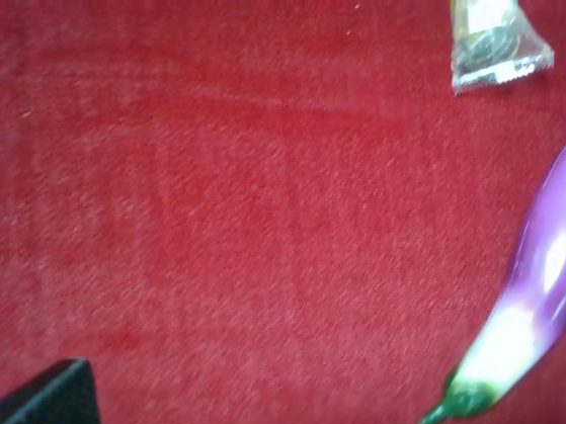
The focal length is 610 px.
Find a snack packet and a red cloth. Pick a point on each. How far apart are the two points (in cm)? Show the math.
Snack packet: pixel (498, 48), depth ≈ 35.2 cm
Red cloth: pixel (261, 217), depth ≈ 35.3 cm
Difference in the image plane ≈ 16.5 cm
Depth difference = 35.3 - 35.2 = 0.1 cm
Straight-line distance = √(difference in the image plane² + depth difference²) = √(16.5² + 0.1²) = 16.5 cm
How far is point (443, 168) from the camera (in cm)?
37.2
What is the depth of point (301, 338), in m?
0.350
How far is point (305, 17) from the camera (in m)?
0.368
